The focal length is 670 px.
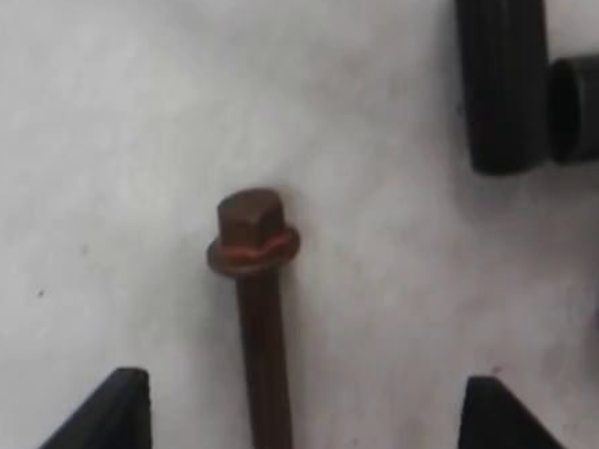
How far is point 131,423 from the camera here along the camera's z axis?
4.06 inches

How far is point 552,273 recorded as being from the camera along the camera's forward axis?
148mm

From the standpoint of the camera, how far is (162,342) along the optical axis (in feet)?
0.469

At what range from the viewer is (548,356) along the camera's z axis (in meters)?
0.152

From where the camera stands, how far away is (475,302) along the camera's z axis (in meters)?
0.147

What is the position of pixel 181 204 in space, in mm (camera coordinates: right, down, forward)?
(-24, -4, 136)

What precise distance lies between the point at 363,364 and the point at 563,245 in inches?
2.00

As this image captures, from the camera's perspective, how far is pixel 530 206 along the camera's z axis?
0.468 ft

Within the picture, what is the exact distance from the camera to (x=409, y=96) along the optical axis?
134mm

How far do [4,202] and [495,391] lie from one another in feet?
0.322

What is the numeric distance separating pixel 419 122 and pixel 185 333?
0.066m

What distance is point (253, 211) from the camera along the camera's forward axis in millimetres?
124

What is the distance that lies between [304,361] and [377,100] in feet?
0.192

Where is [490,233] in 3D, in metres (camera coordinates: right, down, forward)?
(0.041, 0.002, 0.143)

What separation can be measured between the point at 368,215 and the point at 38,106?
6.8cm

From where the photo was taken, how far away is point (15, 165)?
131 millimetres

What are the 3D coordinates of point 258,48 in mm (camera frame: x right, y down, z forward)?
(-8, -34, 129)

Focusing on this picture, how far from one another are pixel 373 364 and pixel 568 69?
0.073 m
